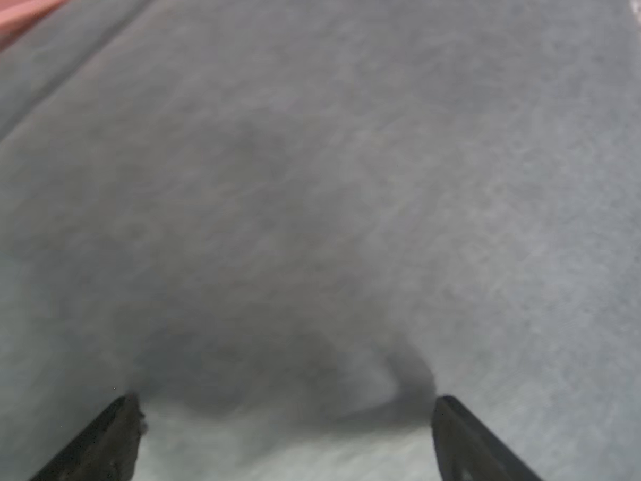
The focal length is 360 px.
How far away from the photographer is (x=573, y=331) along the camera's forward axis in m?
0.13

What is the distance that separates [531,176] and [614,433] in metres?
0.09

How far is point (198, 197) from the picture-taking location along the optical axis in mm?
95

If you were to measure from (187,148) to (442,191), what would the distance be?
0.07 metres

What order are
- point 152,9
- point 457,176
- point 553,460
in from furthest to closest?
1. point 553,460
2. point 457,176
3. point 152,9

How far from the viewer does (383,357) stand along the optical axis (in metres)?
0.11

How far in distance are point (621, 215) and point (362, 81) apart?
0.10m

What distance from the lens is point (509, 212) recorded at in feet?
0.37

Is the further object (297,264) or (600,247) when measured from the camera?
(600,247)

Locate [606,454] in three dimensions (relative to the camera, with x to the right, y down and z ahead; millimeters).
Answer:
(99, 69, 135)

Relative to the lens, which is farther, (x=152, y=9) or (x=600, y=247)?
(x=600, y=247)

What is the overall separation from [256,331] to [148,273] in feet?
0.11

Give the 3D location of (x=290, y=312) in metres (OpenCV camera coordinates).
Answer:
(-0.009, 0.019, 0.103)

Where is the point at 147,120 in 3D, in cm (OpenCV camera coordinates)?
(-4.5, -2.9, 8.9)

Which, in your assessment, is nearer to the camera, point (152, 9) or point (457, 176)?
point (152, 9)

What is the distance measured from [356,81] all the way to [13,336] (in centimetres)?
11.0

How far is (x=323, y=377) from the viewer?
10.6 cm

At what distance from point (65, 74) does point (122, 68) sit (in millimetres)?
14

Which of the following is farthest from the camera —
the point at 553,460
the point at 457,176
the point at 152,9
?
the point at 553,460

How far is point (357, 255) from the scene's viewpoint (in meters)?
0.11

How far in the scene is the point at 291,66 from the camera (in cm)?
9.4

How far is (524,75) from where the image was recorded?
10.9cm

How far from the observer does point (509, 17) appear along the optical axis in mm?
106
